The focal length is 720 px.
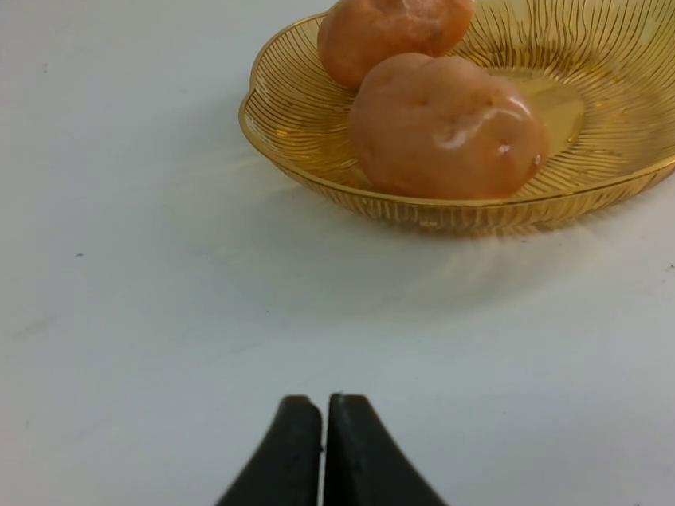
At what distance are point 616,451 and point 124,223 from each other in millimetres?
259

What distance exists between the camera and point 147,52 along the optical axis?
541 millimetres

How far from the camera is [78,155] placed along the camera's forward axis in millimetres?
439

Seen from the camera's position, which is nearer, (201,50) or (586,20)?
(586,20)

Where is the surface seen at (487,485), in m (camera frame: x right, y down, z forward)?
(0.050, 0.078, 0.242)

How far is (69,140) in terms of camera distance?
1.497 ft

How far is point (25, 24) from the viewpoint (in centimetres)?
61.9

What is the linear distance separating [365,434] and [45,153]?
40.5 cm

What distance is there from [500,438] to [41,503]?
0.546ft

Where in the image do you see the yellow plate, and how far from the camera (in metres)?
(670, 53), 0.359 metres

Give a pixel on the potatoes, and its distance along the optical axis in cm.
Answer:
(395, 21), 35.5 cm

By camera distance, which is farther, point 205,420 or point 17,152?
point 17,152

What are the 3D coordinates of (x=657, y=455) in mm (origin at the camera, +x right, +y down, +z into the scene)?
(106, 68, 245)

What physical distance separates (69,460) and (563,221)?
0.236m

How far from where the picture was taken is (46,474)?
26.5 cm

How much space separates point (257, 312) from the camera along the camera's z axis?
0.316 meters

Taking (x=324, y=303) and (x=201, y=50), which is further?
(x=201, y=50)

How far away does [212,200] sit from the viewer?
0.386 m

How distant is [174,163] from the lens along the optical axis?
41.9cm
